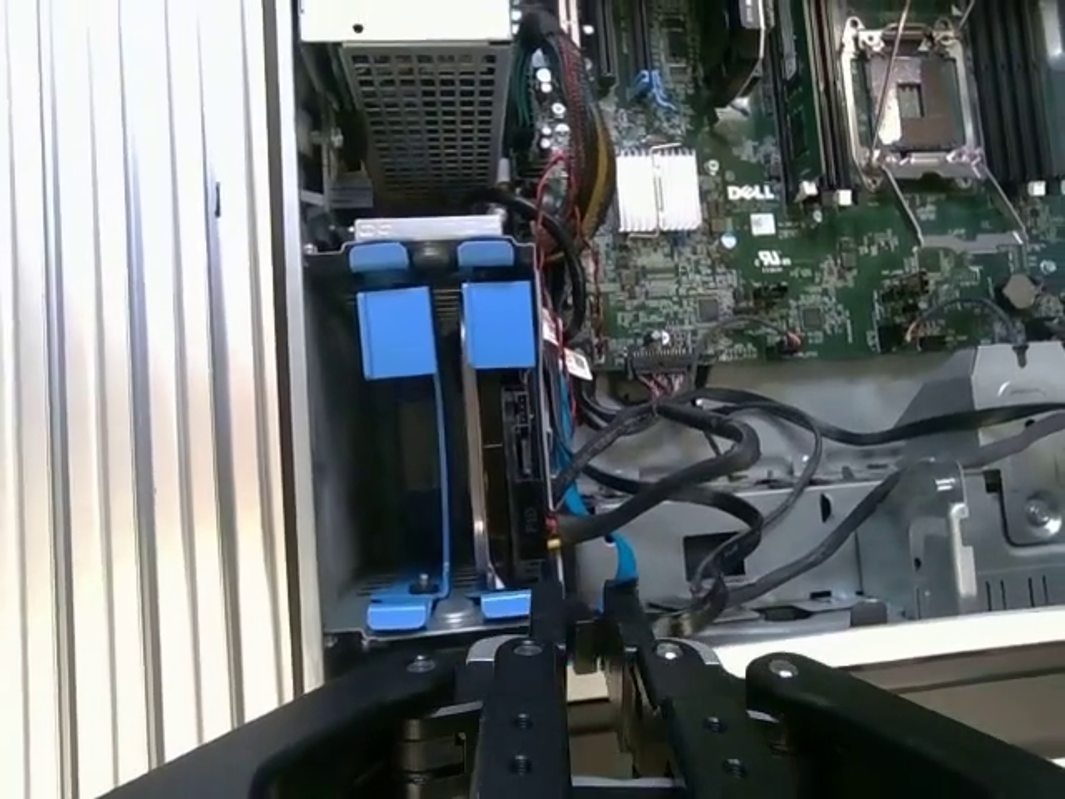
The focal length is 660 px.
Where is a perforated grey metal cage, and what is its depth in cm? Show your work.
Position in the image: (430, 100)
Edge pixels: (365, 124), (503, 124)
Size in pixels = 503 - 365 = 138 px
Actual size ≈ 5.0 cm
Distance = focal length × actual size / size in pixels = 660 × 5.0 / 138 = 23.9 cm
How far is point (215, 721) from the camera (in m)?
0.318
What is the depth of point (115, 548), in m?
0.321
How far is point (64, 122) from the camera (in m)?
0.336
